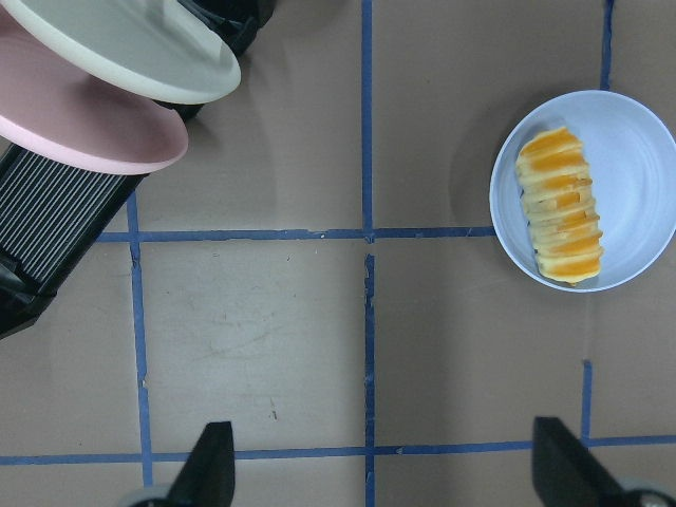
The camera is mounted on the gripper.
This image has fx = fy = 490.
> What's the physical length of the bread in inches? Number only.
6.0
